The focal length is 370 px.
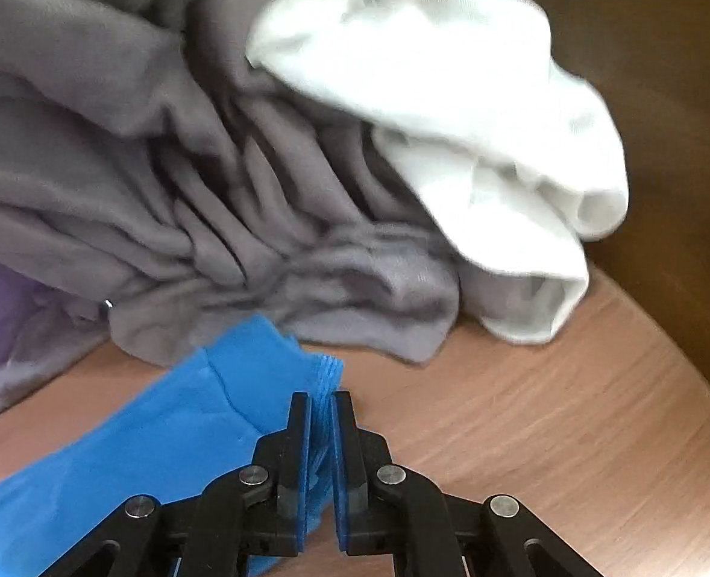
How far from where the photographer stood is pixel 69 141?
0.375 ft

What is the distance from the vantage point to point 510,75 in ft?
0.359

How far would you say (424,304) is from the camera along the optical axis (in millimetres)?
151

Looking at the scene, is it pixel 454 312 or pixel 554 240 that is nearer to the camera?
pixel 554 240

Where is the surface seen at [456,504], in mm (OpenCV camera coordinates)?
(24, 47, 71)

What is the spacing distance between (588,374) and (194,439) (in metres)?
0.177

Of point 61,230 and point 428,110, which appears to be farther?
point 61,230

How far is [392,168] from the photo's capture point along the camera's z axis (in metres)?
0.147

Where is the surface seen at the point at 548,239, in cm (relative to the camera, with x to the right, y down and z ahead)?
(7.4, -1.9, 12.8)

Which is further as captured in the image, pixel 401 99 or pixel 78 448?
pixel 78 448

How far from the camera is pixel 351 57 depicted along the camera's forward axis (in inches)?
4.47

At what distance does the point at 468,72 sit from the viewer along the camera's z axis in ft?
0.364

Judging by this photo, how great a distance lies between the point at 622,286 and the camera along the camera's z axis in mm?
157

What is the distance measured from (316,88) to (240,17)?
0.135ft

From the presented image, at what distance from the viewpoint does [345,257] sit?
15.6 centimetres

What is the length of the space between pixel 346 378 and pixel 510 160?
0.118 m

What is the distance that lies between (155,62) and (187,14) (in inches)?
0.85

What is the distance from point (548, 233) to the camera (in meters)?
0.129

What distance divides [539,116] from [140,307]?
0.741 ft

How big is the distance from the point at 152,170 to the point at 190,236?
0.039 meters

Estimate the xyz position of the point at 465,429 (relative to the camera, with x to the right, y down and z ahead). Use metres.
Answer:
(0.046, 0.057, 0.140)
